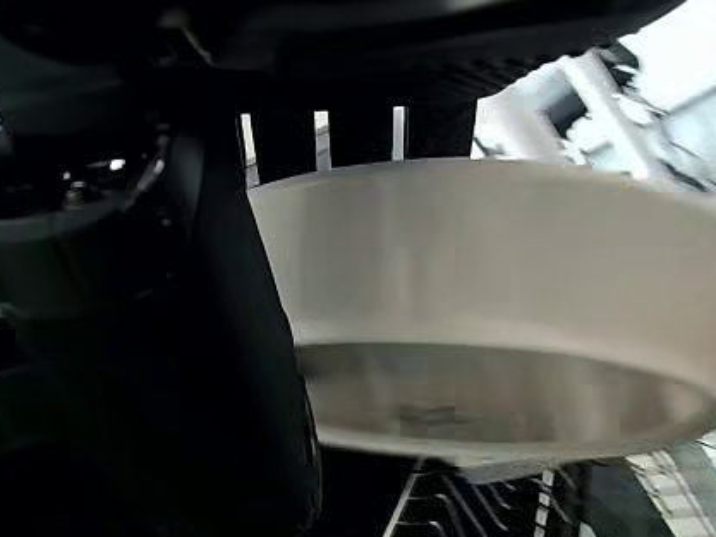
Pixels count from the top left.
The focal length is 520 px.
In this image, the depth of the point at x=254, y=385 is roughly 7.2 cm.
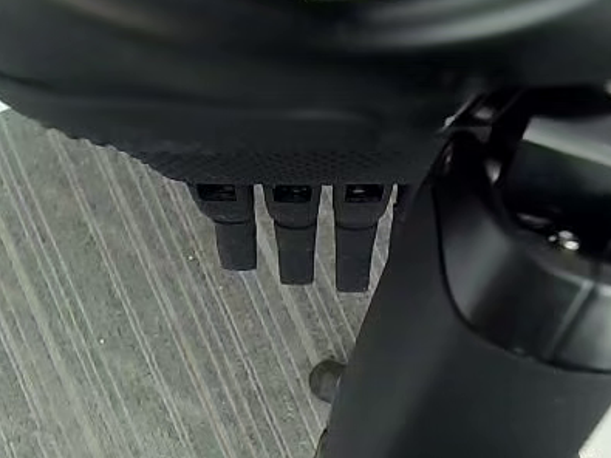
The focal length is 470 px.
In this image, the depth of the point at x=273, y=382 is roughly 58.1 cm.
